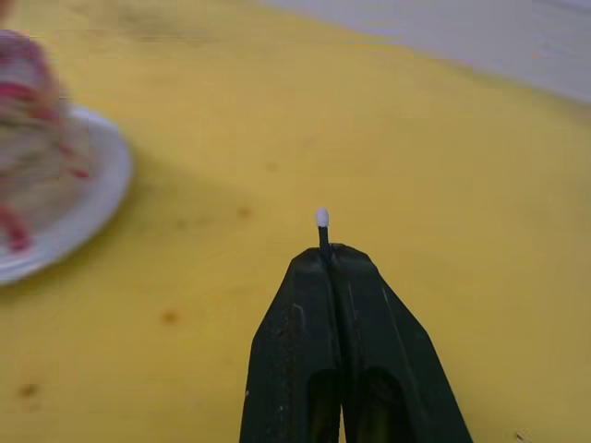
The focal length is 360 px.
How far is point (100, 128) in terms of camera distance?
18.2 centimetres

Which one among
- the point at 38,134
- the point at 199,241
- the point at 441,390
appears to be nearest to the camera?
the point at 441,390

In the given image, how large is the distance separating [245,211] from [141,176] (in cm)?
5.8

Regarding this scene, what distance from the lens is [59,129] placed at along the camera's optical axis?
0.460 ft

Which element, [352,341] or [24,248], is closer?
[352,341]

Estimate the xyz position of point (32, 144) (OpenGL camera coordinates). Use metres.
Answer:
(-0.095, 0.028, -0.130)

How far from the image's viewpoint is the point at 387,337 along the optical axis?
0.208 feet

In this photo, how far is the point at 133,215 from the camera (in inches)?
6.71

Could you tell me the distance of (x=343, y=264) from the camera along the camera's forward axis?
0.267 ft

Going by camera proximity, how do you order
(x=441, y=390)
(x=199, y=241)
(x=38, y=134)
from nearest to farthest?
(x=441, y=390)
(x=38, y=134)
(x=199, y=241)

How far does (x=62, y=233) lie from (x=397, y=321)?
0.141 metres

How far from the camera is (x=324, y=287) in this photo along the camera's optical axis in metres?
0.074

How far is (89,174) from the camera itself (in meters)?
0.161

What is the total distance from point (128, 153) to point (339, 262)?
5.47 inches

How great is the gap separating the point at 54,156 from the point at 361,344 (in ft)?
0.458

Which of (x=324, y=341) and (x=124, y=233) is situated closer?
(x=324, y=341)

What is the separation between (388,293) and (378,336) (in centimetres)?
1.2

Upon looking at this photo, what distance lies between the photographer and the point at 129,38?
27.4 cm

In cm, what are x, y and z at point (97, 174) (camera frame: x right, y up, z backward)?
(-9.0, 2.1, -16.4)

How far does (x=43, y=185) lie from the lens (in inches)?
5.55

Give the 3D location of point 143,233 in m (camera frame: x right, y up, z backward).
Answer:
(-0.068, -0.006, -0.165)

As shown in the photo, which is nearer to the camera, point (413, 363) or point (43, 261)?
point (413, 363)
